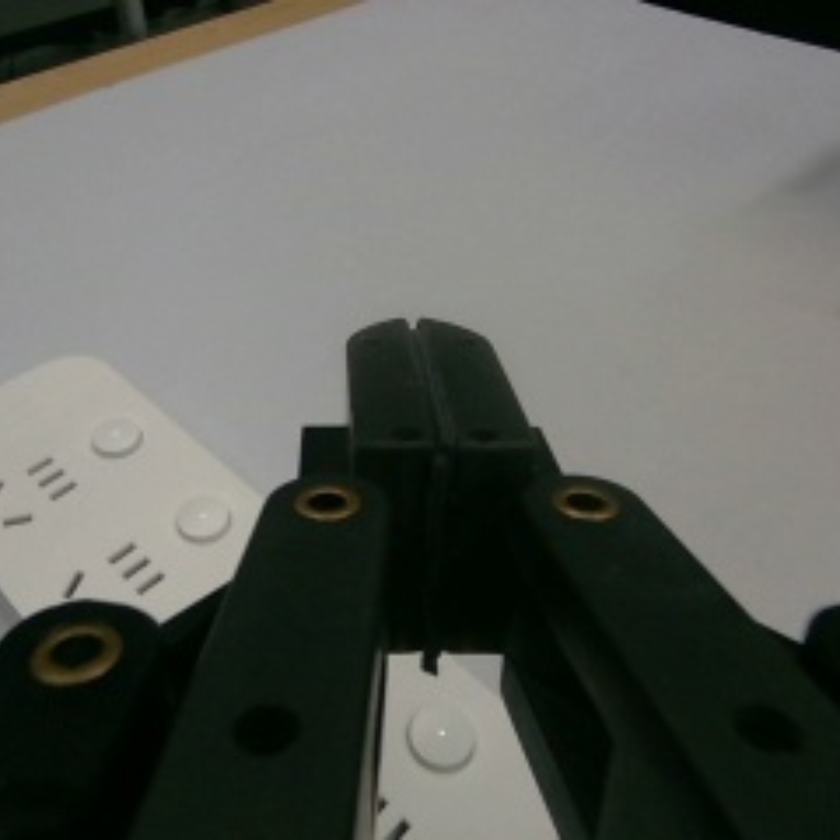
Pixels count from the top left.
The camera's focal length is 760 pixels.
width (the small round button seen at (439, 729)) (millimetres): 14
